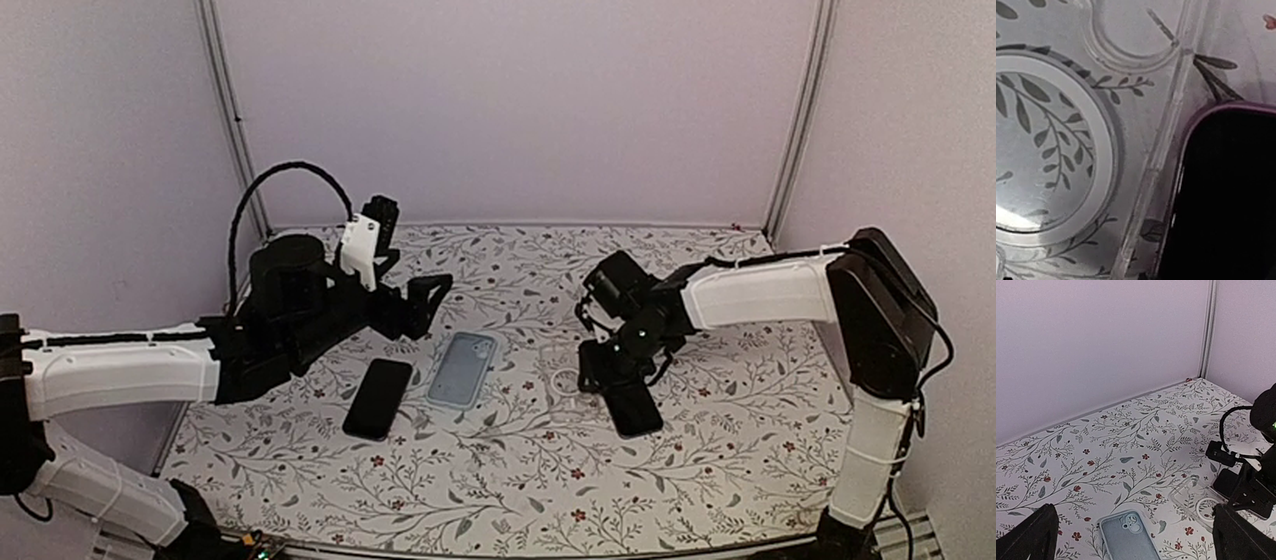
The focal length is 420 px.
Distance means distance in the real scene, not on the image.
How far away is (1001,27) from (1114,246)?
0.222ft

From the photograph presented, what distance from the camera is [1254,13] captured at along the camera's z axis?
0.10 m

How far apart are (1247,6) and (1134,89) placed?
0.04m

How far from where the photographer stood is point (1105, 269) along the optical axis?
0.12m

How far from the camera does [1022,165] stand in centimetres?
11.1

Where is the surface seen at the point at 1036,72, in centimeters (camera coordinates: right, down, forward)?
(-2.6, -1.7, 10.5)

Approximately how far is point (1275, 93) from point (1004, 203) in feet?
0.26

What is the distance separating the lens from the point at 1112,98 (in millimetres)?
106

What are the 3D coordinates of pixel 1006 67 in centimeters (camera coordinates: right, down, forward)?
(-3.4, -1.9, 10.5)

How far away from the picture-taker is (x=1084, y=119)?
107 millimetres

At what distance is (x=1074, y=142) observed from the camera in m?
0.11

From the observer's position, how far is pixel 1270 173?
0.10 meters

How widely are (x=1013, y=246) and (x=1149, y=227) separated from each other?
40 millimetres

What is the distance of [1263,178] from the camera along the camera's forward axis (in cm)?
9.9

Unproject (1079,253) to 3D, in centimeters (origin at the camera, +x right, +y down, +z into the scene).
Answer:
(-1.5, 3.3, 11.6)

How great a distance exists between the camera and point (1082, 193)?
11.2 cm

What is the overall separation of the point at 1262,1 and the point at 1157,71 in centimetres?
3.2

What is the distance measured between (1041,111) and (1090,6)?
1.19 inches
